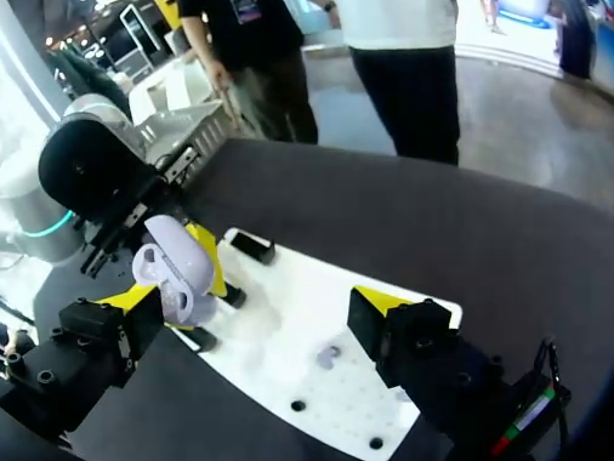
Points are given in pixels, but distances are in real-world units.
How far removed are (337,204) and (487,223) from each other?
0.620ft

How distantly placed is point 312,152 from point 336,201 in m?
0.113

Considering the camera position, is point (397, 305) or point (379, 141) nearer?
point (397, 305)

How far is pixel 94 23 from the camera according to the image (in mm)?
2528

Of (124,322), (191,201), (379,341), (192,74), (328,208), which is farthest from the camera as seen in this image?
(192,74)

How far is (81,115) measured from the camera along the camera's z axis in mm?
106

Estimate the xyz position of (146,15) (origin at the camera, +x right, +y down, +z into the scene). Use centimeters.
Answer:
(-329.7, -462.7, 321.9)

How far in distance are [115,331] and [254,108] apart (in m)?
1.006

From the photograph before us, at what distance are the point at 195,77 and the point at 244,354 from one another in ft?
6.517

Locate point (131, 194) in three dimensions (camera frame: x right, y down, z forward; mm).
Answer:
(-126, -24, 154)

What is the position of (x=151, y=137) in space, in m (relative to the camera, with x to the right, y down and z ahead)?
(-0.459, -0.271, 0.626)

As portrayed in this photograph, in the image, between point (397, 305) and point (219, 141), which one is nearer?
point (397, 305)

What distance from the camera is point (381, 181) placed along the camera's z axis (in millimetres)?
321

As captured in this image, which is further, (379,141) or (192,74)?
(192,74)

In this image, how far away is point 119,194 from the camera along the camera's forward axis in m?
0.155

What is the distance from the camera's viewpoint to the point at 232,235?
1.083 ft

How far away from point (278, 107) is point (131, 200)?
904 millimetres

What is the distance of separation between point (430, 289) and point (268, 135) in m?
0.960

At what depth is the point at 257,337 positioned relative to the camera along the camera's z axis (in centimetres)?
24.5

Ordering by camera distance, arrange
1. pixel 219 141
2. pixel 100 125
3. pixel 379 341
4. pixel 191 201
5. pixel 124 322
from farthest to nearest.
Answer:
pixel 219 141 > pixel 191 201 > pixel 100 125 > pixel 379 341 > pixel 124 322

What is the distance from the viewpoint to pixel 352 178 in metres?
0.338

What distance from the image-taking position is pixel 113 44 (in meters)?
3.153

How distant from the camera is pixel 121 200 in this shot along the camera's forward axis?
0.503ft
